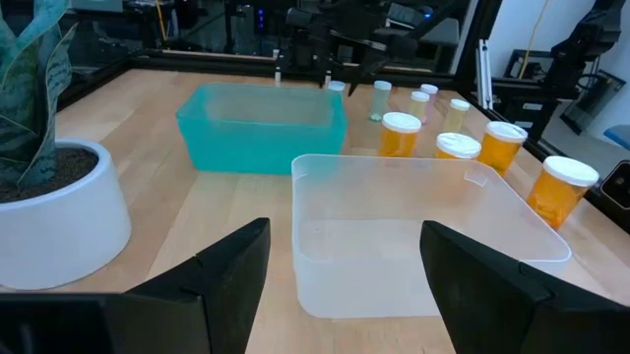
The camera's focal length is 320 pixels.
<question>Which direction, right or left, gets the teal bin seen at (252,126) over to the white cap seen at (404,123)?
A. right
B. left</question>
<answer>A</answer>
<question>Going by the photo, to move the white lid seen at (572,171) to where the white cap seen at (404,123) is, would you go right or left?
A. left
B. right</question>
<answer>A</answer>
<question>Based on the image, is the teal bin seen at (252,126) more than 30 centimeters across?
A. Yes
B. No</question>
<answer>B</answer>
